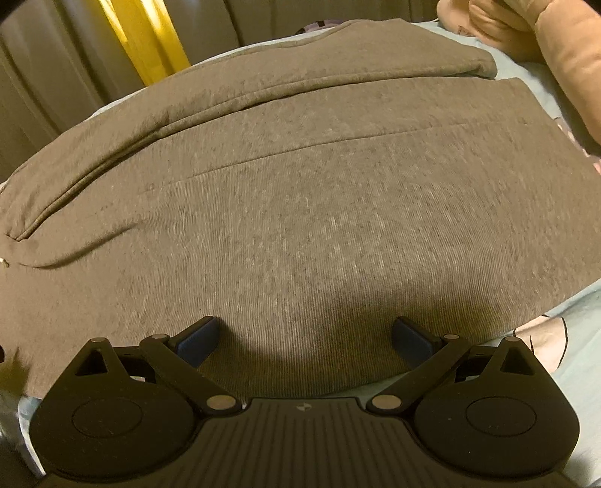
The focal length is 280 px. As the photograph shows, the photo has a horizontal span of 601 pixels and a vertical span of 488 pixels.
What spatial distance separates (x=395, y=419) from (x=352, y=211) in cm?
13.6

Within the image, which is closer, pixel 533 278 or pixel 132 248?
pixel 533 278

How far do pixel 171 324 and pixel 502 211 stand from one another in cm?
22.6

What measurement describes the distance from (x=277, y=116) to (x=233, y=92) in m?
0.06

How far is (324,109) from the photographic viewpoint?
0.22 metres

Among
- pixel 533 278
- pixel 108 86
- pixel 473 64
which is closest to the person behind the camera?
pixel 533 278

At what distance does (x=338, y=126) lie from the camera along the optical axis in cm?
20.7

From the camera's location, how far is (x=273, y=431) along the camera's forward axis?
4.9 centimetres

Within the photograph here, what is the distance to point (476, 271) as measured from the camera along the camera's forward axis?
14.2 cm

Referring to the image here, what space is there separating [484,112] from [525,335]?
0.20m

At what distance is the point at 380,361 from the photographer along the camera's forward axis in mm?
128

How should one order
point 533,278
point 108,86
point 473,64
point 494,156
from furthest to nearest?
point 108,86, point 473,64, point 494,156, point 533,278

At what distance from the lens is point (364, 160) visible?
18.9 centimetres

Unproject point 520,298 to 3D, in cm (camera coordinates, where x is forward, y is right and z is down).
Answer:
(12.9, 12.7, 2.5)

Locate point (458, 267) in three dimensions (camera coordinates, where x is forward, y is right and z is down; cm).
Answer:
(14.5, 8.8, 0.6)

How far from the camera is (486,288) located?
0.14m

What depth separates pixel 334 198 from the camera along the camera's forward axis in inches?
6.99

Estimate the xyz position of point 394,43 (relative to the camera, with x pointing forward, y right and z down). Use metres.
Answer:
(0.275, 0.116, -0.275)

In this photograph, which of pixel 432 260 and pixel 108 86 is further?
pixel 108 86

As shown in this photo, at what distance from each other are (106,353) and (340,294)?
11.4cm

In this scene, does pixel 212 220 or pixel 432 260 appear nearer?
pixel 432 260

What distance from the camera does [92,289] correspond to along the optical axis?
172mm

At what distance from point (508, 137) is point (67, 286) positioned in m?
0.41
